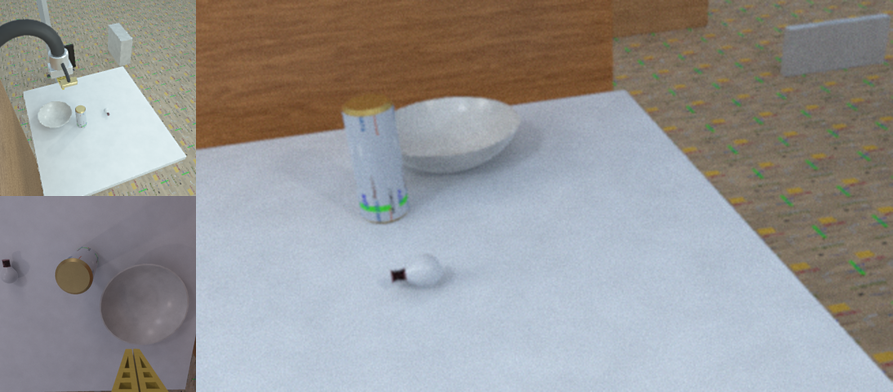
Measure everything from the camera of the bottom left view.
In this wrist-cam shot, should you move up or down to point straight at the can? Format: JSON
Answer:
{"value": "up"}
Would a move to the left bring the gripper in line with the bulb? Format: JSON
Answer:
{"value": true}
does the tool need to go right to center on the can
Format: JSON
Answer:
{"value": false}
